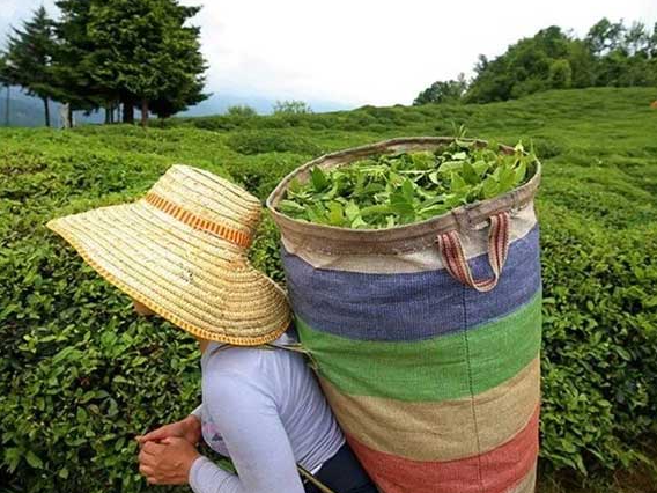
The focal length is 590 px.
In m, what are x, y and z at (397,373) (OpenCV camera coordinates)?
(0.14, 0.26, 1.20)

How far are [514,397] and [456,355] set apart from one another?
21 centimetres

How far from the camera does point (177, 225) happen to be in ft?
4.32

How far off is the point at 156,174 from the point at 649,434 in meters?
3.53

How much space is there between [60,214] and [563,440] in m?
2.49

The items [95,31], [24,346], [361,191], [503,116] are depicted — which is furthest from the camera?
[503,116]

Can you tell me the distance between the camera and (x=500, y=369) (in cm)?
122

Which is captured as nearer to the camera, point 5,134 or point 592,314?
point 592,314

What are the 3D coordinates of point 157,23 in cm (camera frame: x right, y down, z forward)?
(-558, -729, 1950)

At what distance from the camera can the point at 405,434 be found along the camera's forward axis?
1.25 m

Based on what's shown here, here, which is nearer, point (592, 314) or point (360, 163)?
point (360, 163)

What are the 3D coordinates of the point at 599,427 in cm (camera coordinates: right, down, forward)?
(110, 74, 238)

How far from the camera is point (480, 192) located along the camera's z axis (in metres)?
1.18

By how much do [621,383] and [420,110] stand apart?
2218 centimetres

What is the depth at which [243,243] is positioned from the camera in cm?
134

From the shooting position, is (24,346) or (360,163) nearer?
(360,163)

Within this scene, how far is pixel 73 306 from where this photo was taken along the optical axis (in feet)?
7.66

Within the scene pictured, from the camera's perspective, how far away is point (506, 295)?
46.4 inches

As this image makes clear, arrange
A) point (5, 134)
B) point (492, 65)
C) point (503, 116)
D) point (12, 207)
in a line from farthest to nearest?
point (492, 65)
point (503, 116)
point (5, 134)
point (12, 207)

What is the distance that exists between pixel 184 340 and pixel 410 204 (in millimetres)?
1367

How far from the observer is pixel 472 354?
1.17 m

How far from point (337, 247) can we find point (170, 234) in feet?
1.34

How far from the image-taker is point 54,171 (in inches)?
159
